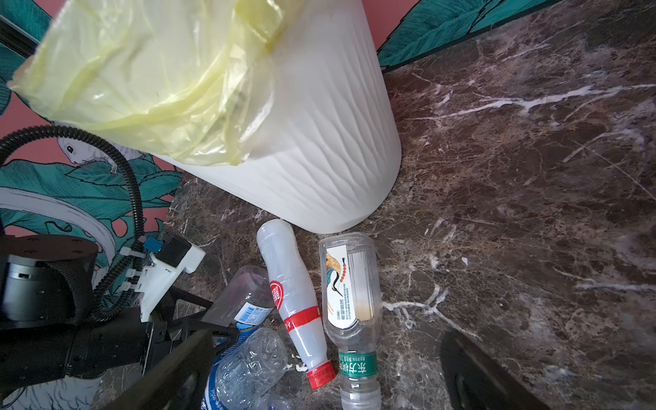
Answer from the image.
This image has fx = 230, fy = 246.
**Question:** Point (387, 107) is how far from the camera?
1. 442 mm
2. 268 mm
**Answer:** 2.

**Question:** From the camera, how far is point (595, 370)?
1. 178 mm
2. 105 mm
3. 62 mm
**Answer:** 1.

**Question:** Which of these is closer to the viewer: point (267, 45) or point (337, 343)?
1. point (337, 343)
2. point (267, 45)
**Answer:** 2.

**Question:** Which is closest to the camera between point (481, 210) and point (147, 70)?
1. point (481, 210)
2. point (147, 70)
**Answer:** 2.

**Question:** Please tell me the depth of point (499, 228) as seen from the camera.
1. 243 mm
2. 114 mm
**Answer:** 1.

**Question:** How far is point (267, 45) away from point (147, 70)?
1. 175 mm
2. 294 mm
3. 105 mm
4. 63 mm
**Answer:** 4.

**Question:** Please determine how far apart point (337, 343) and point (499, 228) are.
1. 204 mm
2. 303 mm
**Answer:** 1.

